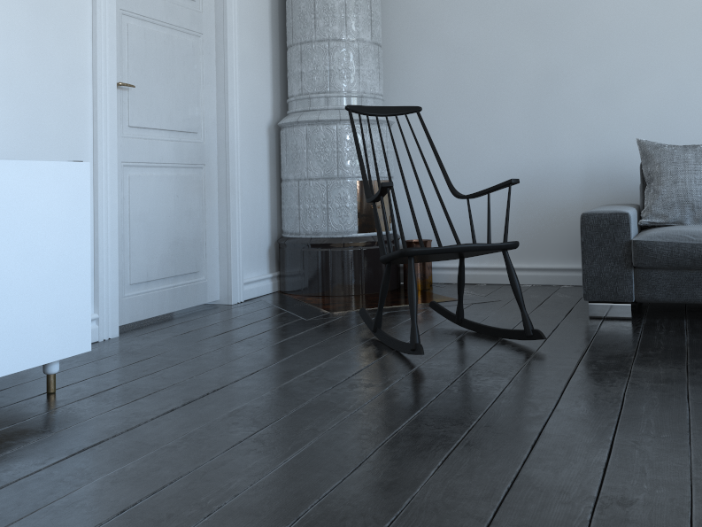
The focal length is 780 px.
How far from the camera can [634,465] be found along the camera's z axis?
1763mm

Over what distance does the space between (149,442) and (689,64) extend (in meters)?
3.67

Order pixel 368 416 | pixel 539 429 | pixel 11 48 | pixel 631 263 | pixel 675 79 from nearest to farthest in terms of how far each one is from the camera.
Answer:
pixel 539 429
pixel 368 416
pixel 11 48
pixel 631 263
pixel 675 79

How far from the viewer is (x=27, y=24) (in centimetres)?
301

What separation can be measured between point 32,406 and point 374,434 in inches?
42.3

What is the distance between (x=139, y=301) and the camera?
12.5 feet

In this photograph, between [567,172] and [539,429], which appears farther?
[567,172]

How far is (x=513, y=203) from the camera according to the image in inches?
189

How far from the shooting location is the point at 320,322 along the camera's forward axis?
372cm

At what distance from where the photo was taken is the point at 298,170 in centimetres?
462

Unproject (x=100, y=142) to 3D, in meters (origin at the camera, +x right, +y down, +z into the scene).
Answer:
(-1.08, -0.52, 3.38)

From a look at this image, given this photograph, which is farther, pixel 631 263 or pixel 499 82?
pixel 499 82

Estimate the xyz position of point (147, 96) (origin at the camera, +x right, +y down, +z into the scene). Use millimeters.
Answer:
(-997, -810, 3778)

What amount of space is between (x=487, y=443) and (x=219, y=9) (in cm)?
316

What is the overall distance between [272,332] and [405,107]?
1.19 metres

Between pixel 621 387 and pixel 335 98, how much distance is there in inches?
106

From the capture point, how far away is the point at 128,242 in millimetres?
3722

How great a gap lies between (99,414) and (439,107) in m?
3.21

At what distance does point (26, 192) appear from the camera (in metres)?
2.34

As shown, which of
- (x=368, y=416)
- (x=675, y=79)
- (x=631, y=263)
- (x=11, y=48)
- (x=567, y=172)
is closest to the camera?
(x=368, y=416)

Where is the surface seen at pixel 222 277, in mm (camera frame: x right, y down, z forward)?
(-709, 72, 4416)

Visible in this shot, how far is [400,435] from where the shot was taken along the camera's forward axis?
2039mm

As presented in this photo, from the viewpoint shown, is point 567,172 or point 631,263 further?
point 567,172
